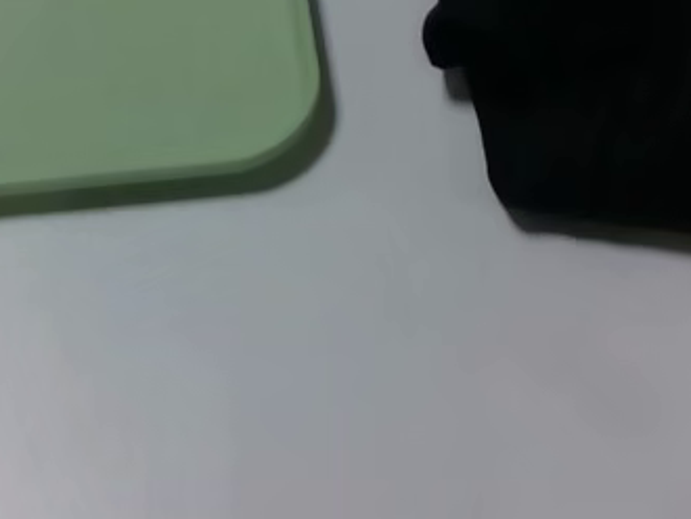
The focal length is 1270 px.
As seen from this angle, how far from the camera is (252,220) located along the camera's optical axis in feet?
1.31

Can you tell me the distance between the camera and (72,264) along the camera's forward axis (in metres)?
0.39

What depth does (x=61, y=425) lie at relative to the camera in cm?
36.6

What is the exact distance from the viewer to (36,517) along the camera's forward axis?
354 mm

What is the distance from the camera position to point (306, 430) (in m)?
0.37

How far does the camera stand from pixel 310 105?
0.41m

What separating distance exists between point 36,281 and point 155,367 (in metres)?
0.05

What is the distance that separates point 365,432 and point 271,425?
1.06 inches

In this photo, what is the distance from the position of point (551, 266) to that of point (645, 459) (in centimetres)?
6.3

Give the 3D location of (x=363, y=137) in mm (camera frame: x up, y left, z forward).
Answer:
(40, -6, 415)

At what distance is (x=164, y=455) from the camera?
0.36 meters

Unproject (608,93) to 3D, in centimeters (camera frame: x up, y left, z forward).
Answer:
(5.3, -8.3, 40.9)

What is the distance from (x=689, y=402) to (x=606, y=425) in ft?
0.08

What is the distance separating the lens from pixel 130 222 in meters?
0.40

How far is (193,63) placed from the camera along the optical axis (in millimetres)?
417

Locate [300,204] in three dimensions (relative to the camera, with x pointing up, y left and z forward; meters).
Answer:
(0.017, 0.014, 0.402)

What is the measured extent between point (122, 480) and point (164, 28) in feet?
0.50

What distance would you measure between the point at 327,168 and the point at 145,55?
73 mm
